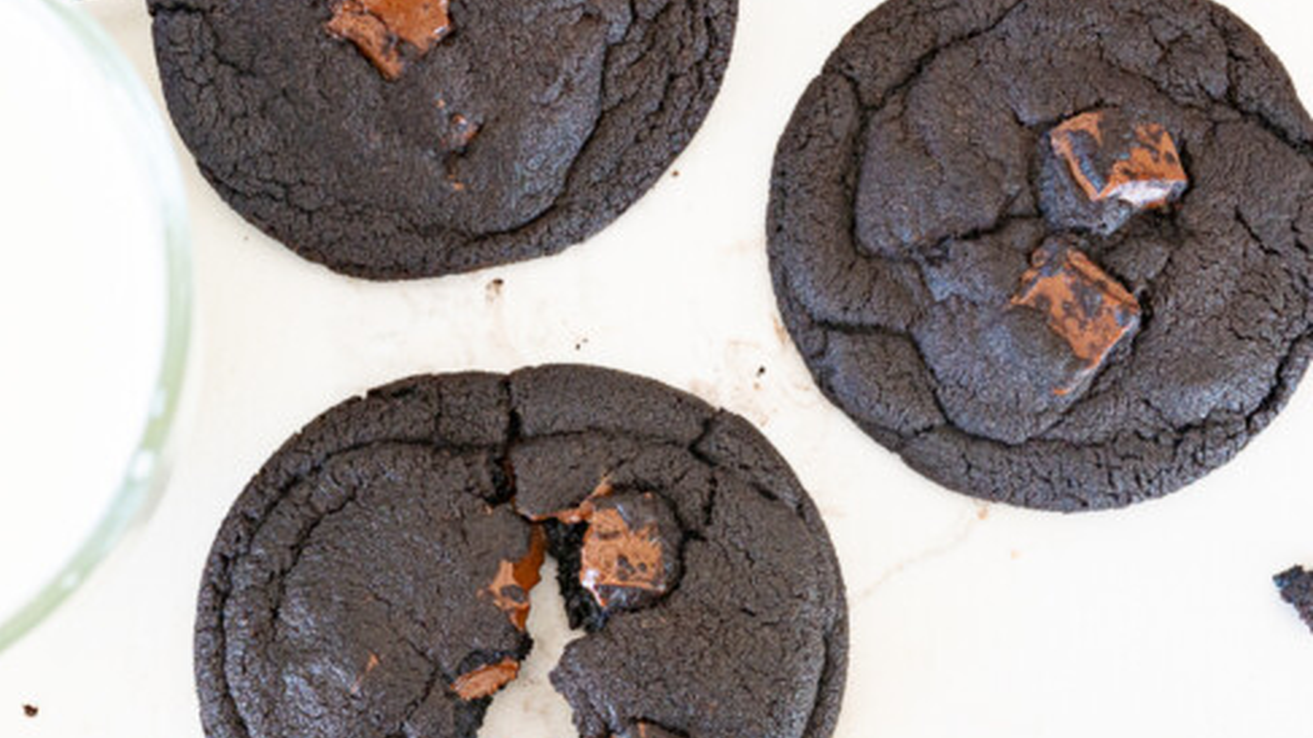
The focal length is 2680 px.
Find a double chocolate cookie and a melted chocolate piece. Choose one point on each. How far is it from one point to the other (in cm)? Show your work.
Double chocolate cookie: pixel (446, 610), depth ≈ 39.5 cm
Melted chocolate piece: pixel (1077, 308), depth ≈ 39.1 cm
Gap in the image plane ≈ 10.2 cm
Depth gap = 39.5 - 39.1 = 0.4 cm
Straight-line distance = √(gap in the image plane² + depth gap²) = √(10.2² + 0.4²) = 10.2 cm
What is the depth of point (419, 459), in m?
0.397
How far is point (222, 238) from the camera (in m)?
0.408
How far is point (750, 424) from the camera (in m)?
0.408
